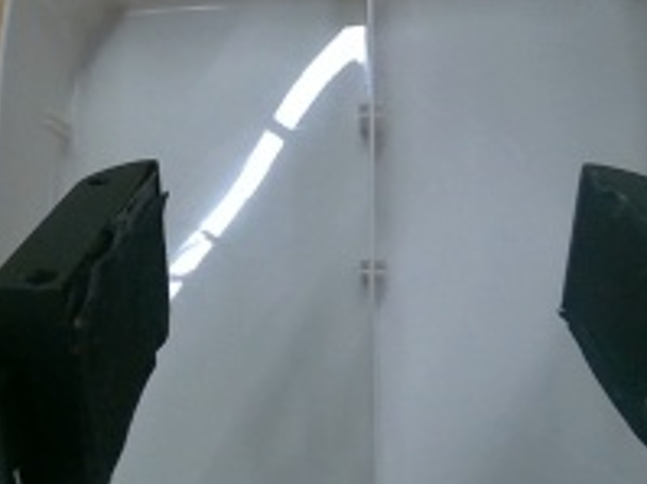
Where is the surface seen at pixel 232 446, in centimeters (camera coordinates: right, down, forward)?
(-2.2, 4.9, 17.1)

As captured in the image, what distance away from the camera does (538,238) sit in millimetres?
175

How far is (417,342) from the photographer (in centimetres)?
17.3

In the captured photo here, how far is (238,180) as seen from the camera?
0.594ft

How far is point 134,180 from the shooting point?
0.097 meters

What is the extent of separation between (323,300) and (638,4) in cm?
11.2

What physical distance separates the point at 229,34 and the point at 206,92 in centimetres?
1.7

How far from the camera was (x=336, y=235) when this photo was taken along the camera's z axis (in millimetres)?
178

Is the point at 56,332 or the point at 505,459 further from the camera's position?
the point at 505,459

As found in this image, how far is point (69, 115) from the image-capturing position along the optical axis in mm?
185

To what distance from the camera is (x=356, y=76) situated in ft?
0.603

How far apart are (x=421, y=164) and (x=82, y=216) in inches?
4.25

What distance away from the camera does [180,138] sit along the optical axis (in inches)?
7.23

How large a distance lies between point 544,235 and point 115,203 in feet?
0.386

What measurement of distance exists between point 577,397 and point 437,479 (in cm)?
3.9

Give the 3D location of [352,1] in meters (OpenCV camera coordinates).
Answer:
(0.008, -0.064, 0.187)

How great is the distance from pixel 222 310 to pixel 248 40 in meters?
0.071

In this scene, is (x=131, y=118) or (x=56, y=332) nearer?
(x=56, y=332)

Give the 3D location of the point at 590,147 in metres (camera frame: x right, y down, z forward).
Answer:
(0.068, -0.024, 0.178)

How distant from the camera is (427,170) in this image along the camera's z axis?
0.179m

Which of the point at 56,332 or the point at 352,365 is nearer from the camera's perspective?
the point at 56,332
